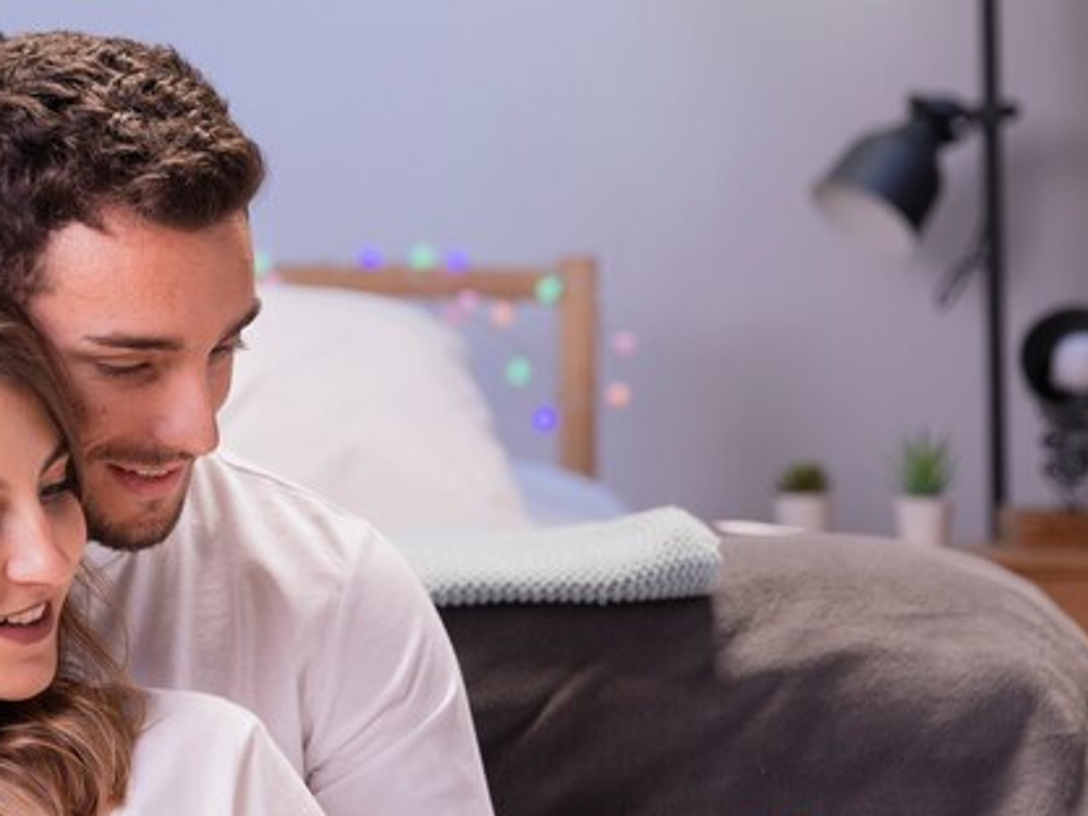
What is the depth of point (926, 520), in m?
3.491
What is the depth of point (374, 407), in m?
2.928
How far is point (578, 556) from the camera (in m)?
1.896
